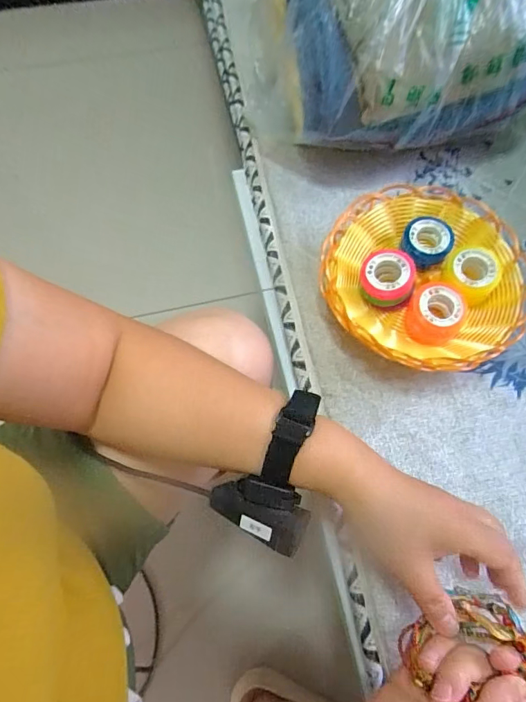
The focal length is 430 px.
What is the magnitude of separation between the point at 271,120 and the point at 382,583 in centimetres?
49.1

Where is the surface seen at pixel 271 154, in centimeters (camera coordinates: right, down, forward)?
(1.2, -23.0, 53.5)

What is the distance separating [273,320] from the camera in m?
0.496

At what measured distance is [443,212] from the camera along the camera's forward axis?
0.447 m

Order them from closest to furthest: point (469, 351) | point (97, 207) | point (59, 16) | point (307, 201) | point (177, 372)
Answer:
1. point (177, 372)
2. point (469, 351)
3. point (307, 201)
4. point (59, 16)
5. point (97, 207)

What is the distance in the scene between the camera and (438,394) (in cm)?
41.1

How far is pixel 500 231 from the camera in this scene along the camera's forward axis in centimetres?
42.6

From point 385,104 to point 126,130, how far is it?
4.591 feet

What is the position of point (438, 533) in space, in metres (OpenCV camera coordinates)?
(0.115, 0.120, 0.264)

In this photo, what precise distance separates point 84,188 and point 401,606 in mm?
1798

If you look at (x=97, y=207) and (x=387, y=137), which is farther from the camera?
(x=97, y=207)

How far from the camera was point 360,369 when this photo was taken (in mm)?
425

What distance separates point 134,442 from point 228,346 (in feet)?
0.395

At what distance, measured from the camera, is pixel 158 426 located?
0.296m

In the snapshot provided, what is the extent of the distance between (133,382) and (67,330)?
0.051 metres

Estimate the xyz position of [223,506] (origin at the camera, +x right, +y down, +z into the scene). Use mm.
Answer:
(-28, 113, 301)

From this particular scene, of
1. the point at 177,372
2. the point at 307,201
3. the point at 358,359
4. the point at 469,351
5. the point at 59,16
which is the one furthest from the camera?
the point at 59,16

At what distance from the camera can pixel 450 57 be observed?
0.400 meters

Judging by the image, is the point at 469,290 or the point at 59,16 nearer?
the point at 469,290

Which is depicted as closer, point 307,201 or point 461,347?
point 461,347

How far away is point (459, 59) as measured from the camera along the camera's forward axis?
40.7cm

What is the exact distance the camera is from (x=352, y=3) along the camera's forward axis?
0.389 m

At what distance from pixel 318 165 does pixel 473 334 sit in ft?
0.907
